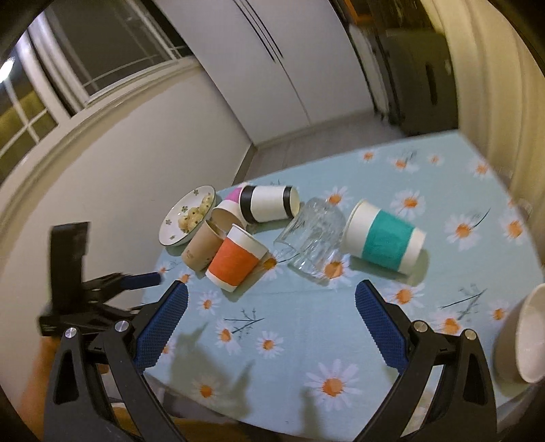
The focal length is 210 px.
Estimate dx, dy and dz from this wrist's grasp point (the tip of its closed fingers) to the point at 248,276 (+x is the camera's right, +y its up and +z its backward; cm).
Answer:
(-3.7, -4.6, -20.8)

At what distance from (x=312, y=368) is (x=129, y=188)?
0.856 m

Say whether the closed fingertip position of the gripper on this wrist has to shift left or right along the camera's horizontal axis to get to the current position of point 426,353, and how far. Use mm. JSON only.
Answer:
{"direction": "right", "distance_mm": 55}

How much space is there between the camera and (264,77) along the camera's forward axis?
1183 mm

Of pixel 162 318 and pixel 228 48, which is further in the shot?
pixel 228 48

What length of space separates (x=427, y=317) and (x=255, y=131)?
1.650m

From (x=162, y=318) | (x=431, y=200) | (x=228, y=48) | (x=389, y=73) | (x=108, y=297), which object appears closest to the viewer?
(x=162, y=318)

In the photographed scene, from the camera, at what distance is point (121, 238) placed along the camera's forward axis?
0.643 m

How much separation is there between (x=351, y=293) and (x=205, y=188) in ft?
1.534

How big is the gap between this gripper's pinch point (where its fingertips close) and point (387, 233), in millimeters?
148

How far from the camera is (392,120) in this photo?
101.9 cm

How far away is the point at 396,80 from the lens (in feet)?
2.273

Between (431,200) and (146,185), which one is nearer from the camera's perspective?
(431,200)

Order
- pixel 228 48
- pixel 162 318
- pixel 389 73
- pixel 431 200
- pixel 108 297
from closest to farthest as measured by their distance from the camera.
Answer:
1. pixel 162 318
2. pixel 108 297
3. pixel 431 200
4. pixel 389 73
5. pixel 228 48

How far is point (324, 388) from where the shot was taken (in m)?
0.177

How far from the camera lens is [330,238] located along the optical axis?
296mm

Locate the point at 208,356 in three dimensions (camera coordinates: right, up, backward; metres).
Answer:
(-0.094, -0.202, -0.267)

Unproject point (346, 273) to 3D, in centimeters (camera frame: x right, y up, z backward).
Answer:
(10.1, -6.4, -26.0)

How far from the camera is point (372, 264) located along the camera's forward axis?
248mm

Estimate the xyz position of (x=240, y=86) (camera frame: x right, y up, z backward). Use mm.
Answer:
(-214, 1007, -1260)

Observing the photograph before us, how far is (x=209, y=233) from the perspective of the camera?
361mm

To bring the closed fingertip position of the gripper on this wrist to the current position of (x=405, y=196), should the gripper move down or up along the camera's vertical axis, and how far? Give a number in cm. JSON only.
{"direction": "up", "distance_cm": 8.5}

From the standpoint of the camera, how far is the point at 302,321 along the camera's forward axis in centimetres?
24.6

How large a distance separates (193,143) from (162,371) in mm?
1106

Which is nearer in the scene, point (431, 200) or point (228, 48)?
point (431, 200)

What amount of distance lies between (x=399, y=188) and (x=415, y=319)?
213 mm

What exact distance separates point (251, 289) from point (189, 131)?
1.066 metres
